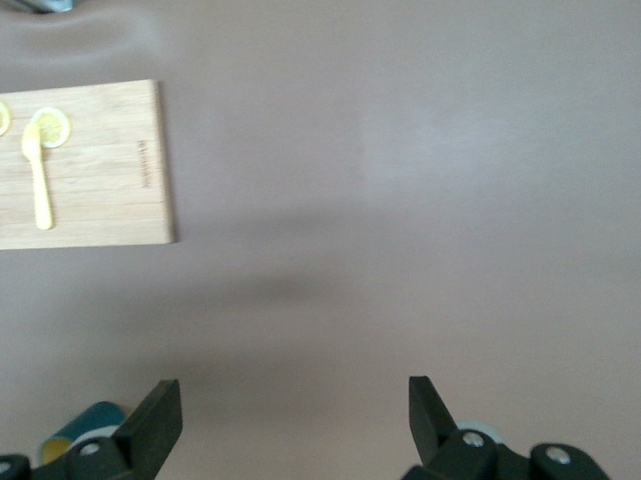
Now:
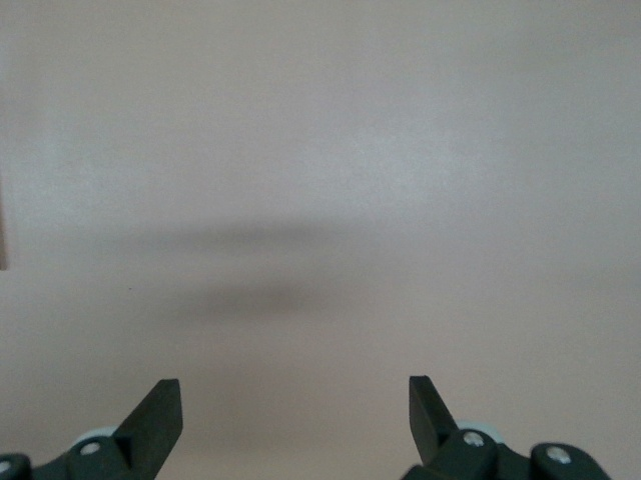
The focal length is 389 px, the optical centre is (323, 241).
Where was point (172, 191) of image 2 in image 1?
[335, 161]
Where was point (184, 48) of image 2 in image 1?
[348, 17]
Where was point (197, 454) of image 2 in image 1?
[356, 415]
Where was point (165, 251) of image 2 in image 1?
[328, 221]
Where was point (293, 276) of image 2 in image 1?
[456, 242]
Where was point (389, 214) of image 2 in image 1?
[559, 177]
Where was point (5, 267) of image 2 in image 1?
[178, 239]
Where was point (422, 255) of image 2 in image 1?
[594, 218]
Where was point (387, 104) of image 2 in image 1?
[561, 61]
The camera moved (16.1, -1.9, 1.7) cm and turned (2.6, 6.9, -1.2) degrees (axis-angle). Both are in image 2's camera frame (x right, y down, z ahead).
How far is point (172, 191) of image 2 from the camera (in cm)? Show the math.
Match in image 1: (335, 161)
Lens distortion: small
Corrected for the turn = (335, 161) rotated by (-2.6, -6.9, 1.2) degrees = (290, 179)
Shift in x = 290 - 172 = 118 px
Pixels from centre = 290 - 323 = -33 px
Depth = (focal length * move right - pixels from centre * move ahead) / shift = (389 * 16.1 - (-33) * 1.7) / 118 = (6262.9 - (-56.1)) / 118 = 6319 / 118 = 53.6 cm
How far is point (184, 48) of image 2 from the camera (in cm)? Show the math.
Match in image 1: (348, 17)
Lens distortion: small
Corrected for the turn = (348, 17) rotated by (-2.6, -6.9, 1.2) degrees = (305, 40)
Shift in x = 305 - 184 = 121 px
Pixels from centre = 305 - 323 = -18 px
Depth = (focal length * move right - pixels from centre * move ahead) / shift = (389 * 16.1 - (-18) * 1.7) / 121 = (6262.9 - (-30.6)) / 121 = 6293.5 / 121 = 52.0 cm
